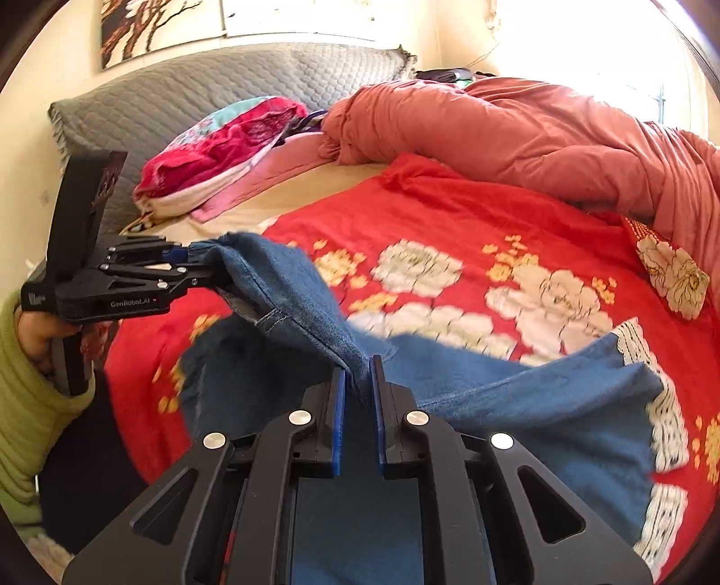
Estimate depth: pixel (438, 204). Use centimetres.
Approximately 48.5 cm
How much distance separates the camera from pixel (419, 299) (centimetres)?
Approximately 30.4 cm
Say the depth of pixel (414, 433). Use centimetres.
Approximately 7.1 cm
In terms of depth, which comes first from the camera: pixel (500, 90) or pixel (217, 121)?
Pixel (500, 90)
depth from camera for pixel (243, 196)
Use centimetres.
Approximately 68.8 cm
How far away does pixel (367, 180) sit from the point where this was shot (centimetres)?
Approximately 59.5 cm
